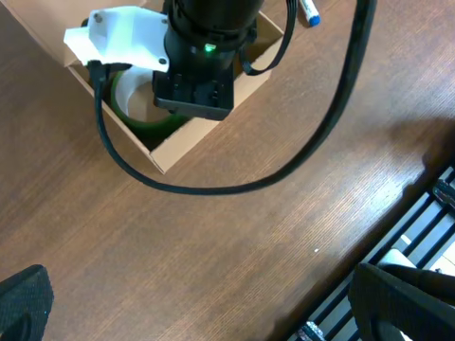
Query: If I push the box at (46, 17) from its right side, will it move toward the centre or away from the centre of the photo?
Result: away from the centre
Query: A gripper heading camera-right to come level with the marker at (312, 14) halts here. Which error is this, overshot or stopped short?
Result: stopped short
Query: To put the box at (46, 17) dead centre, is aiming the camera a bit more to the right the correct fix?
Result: no
